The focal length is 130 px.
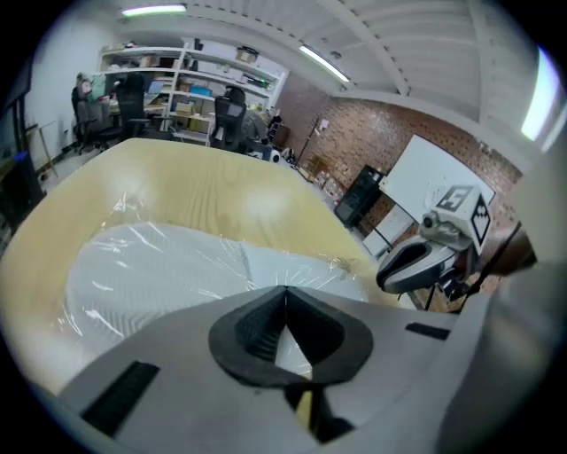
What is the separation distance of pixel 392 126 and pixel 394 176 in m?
1.408

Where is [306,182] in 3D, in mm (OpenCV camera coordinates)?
(543, -999, 3252)

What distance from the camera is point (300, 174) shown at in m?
3.595

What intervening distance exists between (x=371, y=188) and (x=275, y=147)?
4.220m

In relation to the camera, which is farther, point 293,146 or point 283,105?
point 283,105

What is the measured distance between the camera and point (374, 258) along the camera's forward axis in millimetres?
1814

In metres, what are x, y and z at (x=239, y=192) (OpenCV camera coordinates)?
(-0.085, -0.056, 0.244)

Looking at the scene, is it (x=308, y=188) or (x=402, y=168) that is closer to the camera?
(x=308, y=188)

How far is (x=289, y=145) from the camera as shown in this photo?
4.684 m

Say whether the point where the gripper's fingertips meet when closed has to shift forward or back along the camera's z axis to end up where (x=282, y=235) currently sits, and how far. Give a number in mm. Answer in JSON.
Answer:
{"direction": "forward", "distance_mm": 94}

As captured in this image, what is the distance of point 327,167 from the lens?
3131mm

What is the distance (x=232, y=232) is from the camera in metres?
0.166

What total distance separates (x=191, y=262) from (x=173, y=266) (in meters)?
0.018

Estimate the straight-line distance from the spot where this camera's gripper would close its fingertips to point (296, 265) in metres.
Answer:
0.052

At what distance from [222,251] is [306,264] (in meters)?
0.103

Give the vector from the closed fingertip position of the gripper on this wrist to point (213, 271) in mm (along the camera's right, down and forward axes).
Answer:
(-78, -4, 9)

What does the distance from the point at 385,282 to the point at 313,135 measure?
4453 millimetres

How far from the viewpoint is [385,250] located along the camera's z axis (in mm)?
1765

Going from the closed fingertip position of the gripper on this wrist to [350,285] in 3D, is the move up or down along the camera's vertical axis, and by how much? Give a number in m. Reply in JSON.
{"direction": "down", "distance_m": 0.036}

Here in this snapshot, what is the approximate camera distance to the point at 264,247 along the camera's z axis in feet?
0.544

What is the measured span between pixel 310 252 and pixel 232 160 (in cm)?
33.0

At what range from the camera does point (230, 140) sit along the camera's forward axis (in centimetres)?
143.6

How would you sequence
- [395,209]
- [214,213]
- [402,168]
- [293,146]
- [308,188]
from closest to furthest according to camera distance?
[214,213], [308,188], [402,168], [395,209], [293,146]

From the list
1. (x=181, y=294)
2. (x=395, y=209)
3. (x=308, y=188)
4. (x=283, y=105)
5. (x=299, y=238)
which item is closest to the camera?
(x=181, y=294)

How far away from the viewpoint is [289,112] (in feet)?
16.127

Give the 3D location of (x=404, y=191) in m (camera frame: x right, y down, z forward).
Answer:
(1.448, -0.374, 1.278)

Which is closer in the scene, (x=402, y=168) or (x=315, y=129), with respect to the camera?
(x=402, y=168)
